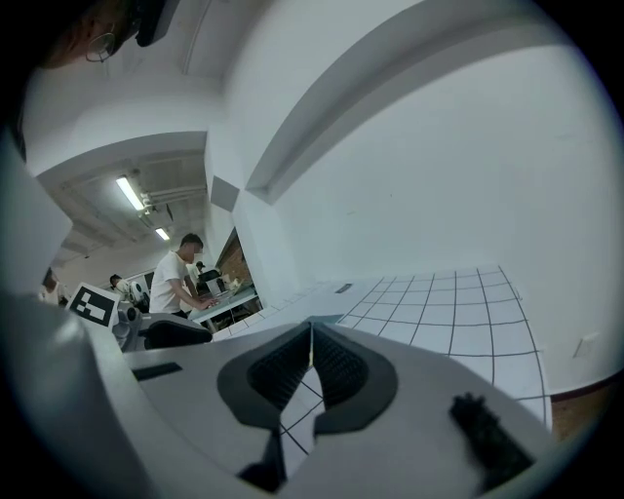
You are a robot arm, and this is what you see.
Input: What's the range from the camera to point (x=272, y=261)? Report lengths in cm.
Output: roughly 88.9 cm
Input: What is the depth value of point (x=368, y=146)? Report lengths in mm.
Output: roughly 420 mm
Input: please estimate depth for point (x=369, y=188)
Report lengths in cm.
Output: roughly 47.4 cm
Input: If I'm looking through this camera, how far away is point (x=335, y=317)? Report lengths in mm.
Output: roughly 388 mm
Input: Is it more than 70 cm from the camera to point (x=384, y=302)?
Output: no
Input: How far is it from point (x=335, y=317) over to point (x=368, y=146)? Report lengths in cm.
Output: roughly 54.3 cm
